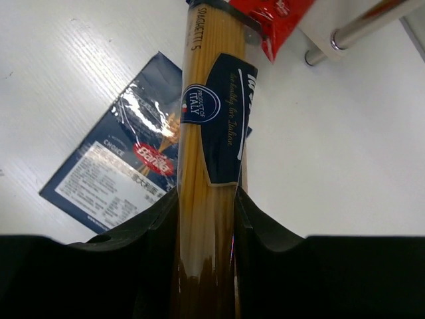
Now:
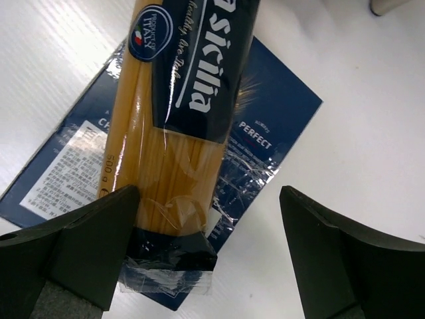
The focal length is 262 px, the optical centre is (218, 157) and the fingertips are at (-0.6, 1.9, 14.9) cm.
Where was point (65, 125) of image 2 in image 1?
[83, 143]
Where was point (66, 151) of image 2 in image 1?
[83, 159]
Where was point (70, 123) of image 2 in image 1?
[86, 142]
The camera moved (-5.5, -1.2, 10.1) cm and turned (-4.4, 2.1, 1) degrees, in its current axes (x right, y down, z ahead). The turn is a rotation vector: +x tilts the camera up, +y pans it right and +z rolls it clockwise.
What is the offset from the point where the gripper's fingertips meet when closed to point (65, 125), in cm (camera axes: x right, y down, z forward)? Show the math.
Same point in image 1: (83, 143)
Lens distortion: small
Corrected for the turn = (83, 143) rotated by (4.4, -2.1, -1) degrees = (69, 125)
Disparity in x = 69 - 65 = 4 px, too small to triangulate
Depth by eye ≈ 15.9 cm
Right of the camera = (x - centre x) × depth / focal length = (65 - 218) × 15.9 / 262 = -9.3 cm
Down from the camera = (y - centre y) × depth / focal length = (125 - 157) × 15.9 / 262 = -1.9 cm
Offset = (right, down, depth) - fingertips = (-9.3, -1.9, 15.9) - (-0.6, 1.9, 14.9) = (-8.7, -3.8, 1.0) cm
Would the fingertips close on that exact spot? no
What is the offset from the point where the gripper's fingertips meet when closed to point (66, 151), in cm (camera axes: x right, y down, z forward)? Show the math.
Same point in image 1: (83, 159)
Lens distortion: small
Corrected for the turn = (83, 159) rotated by (4.4, -2.1, -1) degrees = (70, 141)
Disparity in y = 141 - 151 = -10 px
Pixels from centre = 141 - 157 = -16 px
Depth = (focal length × move down - pixels from centre × move ahead) / disparity = (262 × (-1.2) - (-16) × 10.1) / (-10) = (-314.4 - (-161.6)) / (-10) = -152.8 / (-10) = 15.3 cm
Right of the camera = (x - centre x) × depth / focal length = (66 - 218) × 15.3 / 262 = -8.9 cm
Down from the camera = (y - centre y) × depth / focal length = (151 - 157) × 15.3 / 262 = -0.4 cm
Offset = (right, down, depth) - fingertips = (-8.9, -0.4, 15.3) - (-0.6, 1.9, 14.9) = (-8.3, -2.3, 0.4) cm
Would the fingertips close on that exact spot? no
